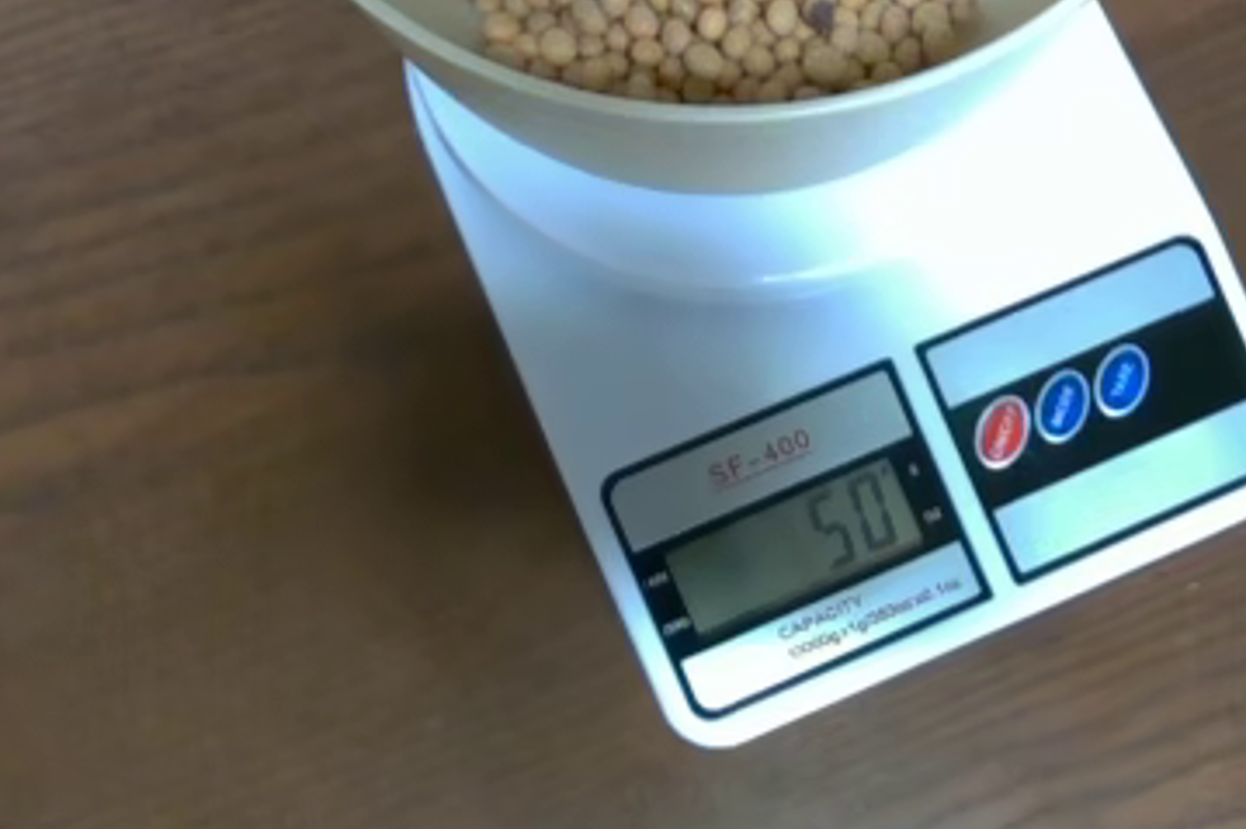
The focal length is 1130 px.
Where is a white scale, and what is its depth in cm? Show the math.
Pixel: (911, 393)
Edges: (542, 423), (1174, 153)
Size in pixels = √((1174 - 542)² + (423 - 153)²) = 687 px
Actual size ≈ 15.1 cm
Distance = focal length · actual size / size in pixels = 1130 · 15.1 / 687 = 24.8 cm
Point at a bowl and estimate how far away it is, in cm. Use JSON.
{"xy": [640, 143], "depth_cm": 17.2}
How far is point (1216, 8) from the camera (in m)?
0.28
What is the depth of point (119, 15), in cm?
27.3
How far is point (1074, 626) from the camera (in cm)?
25.6
